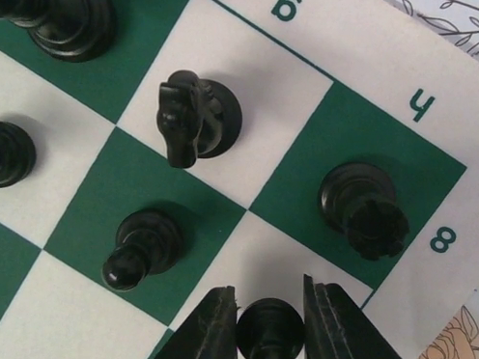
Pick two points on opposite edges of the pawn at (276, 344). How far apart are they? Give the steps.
Actual size: about 1.5 cm
Endpoints: (237, 344), (303, 344)
Size in the image = 303 - 237 = 66 px
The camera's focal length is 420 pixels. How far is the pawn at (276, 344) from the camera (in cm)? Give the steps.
Distance from the camera = focal length * actual size / size in the image = 420 * 1.5 / 66 = 9.5 cm
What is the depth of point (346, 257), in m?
0.101
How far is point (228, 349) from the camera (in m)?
0.089
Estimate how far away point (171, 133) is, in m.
0.071
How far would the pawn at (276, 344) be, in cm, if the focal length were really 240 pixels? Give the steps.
Distance from the camera = focal length * actual size / size in the image = 240 * 1.5 / 66 = 5.5 cm
